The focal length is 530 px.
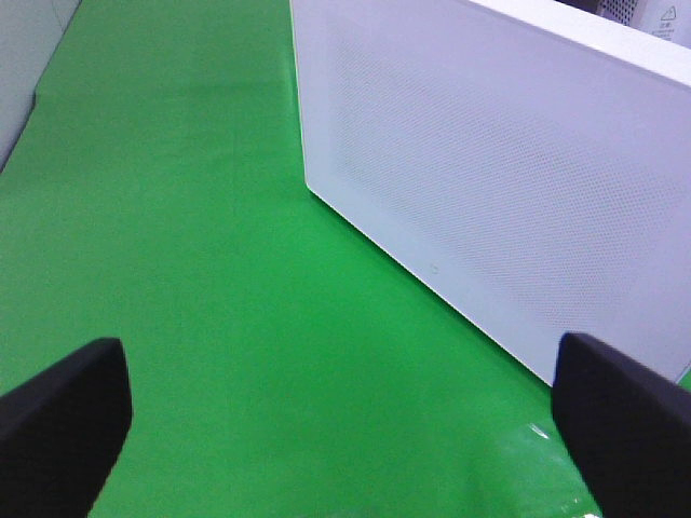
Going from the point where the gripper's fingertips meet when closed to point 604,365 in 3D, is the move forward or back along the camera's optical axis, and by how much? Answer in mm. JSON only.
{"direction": "back", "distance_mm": 19}

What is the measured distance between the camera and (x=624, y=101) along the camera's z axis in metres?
0.243

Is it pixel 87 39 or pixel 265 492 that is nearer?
pixel 265 492

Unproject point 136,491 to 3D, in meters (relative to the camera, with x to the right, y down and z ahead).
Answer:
(-0.138, 0.171, 0.360)

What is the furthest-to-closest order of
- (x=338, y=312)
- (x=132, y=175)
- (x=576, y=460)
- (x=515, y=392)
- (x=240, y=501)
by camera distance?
(x=132, y=175) > (x=338, y=312) > (x=515, y=392) > (x=240, y=501) > (x=576, y=460)

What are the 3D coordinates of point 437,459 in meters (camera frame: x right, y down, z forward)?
(0.065, 0.154, 0.370)

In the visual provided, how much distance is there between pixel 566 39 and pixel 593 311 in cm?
16.3

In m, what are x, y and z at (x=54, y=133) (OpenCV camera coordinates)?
(-0.343, -0.121, 0.638)

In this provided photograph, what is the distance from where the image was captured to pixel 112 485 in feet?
1.192

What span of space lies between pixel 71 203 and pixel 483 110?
1.440 feet

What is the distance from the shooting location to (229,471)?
0.368 meters

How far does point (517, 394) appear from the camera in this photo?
402mm

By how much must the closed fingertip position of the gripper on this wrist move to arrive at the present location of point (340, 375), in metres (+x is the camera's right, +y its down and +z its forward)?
(-0.002, 0.077, 0.295)

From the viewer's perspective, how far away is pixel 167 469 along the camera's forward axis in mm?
369

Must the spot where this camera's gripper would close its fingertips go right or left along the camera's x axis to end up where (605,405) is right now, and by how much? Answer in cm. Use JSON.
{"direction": "right", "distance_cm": 4.9}

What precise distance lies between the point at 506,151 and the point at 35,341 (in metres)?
0.396

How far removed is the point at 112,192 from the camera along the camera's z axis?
1.852 feet

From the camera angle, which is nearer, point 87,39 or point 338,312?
point 338,312

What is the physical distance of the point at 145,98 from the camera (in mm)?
684

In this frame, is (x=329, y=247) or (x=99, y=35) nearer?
(x=329, y=247)

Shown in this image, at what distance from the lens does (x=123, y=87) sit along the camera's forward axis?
0.703m

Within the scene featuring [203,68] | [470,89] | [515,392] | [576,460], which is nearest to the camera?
[576,460]

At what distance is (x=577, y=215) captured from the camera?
29.6 cm

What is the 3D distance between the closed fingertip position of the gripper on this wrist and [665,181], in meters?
0.203

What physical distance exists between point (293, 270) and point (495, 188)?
0.217 meters

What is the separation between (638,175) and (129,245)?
43.2 centimetres

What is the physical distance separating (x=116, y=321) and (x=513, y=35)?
0.375 metres
